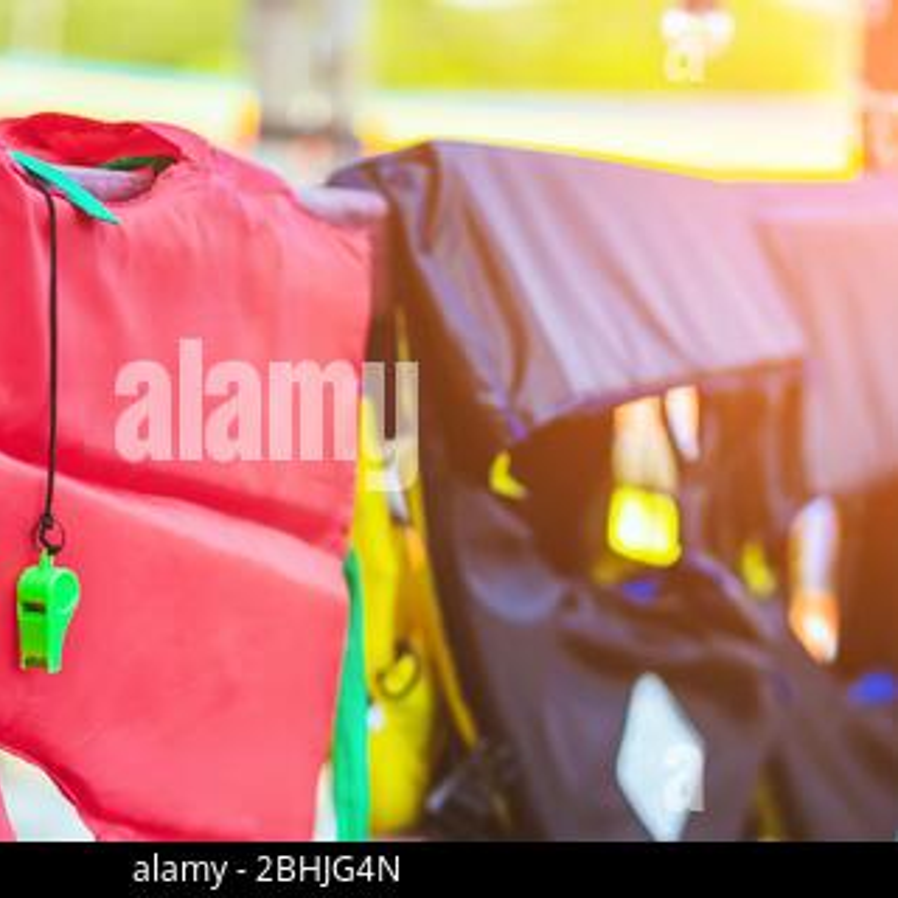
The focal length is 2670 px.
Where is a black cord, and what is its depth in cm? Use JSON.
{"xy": [51, 394], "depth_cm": 131.2}
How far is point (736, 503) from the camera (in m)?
1.845
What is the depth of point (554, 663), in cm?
168.3
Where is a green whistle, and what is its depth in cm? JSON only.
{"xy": [46, 613], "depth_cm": 127.7}
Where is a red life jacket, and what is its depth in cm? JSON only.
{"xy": [141, 531], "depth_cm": 136.5}
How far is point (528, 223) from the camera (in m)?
1.647
